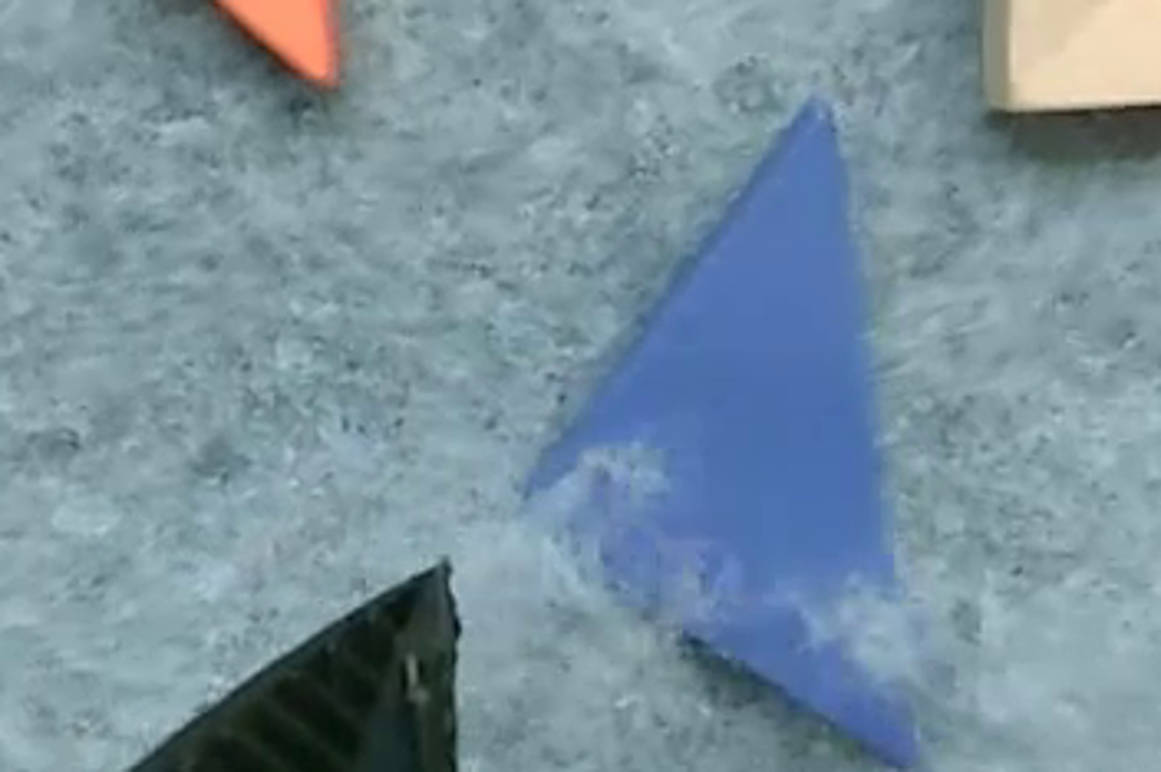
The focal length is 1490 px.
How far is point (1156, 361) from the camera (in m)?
0.145
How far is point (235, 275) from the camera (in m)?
0.147
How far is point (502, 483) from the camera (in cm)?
15.1
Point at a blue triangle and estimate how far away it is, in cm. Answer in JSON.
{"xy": [740, 387], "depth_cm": 13.8}
